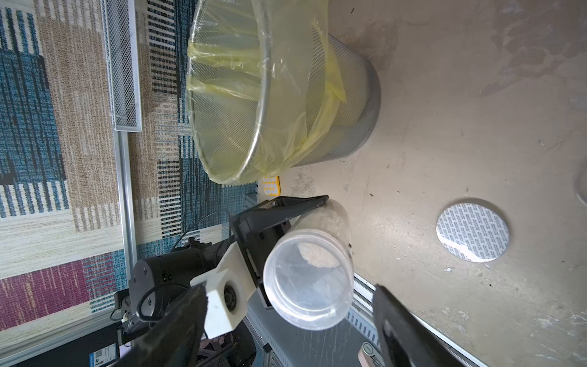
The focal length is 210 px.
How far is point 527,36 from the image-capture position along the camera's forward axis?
25.3 centimetres

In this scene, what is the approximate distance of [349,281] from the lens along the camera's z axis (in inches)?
4.66

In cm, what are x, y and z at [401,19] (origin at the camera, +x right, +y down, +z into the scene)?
(19.2, -26.1, 35.6)

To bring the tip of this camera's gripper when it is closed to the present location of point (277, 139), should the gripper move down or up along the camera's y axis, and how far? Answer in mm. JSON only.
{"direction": "up", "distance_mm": 97}

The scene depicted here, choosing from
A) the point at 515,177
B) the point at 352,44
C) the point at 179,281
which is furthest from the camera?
the point at 352,44

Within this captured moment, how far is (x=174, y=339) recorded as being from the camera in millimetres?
70

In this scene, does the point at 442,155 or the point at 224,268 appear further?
the point at 442,155

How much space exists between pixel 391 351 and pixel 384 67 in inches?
16.61

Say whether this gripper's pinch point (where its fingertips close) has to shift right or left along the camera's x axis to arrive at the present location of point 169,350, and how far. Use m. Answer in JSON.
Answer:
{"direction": "left", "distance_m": 0.040}

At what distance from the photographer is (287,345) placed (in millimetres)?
730

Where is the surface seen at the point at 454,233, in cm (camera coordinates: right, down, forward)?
(25.9, 7.6, 32.5)

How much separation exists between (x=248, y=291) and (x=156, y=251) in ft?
2.169

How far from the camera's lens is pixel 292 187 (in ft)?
2.040

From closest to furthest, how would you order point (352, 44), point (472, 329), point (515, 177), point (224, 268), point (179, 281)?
1. point (224, 268)
2. point (179, 281)
3. point (515, 177)
4. point (472, 329)
5. point (352, 44)

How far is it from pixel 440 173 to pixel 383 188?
0.326ft

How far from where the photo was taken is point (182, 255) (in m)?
0.230

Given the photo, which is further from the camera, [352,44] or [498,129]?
[352,44]

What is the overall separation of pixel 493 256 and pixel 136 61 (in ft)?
2.486

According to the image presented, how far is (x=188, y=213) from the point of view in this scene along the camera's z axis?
72.8cm

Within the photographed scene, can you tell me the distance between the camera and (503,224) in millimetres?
282

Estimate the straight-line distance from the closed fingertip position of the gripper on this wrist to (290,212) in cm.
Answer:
11.1

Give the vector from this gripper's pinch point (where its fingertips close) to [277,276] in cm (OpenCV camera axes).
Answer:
(-0.9, 0.4, 3.3)

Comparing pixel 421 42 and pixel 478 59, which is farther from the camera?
pixel 421 42

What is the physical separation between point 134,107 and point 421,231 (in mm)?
664

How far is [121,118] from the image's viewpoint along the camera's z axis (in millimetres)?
486

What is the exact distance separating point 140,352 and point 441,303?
17.61 inches

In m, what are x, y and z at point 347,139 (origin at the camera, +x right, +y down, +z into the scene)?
(0.108, -0.073, 0.391)
